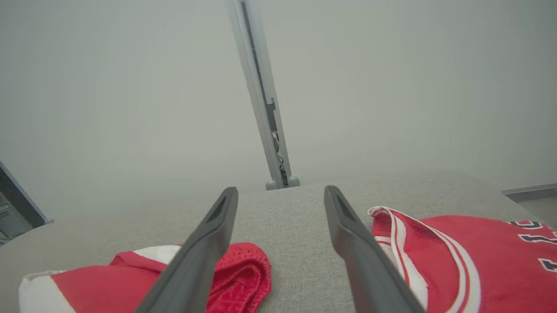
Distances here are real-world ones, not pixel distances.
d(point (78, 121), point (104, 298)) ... 715 mm
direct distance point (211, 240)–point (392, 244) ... 187 mm
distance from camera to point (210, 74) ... 587 mm
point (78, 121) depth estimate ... 658 mm
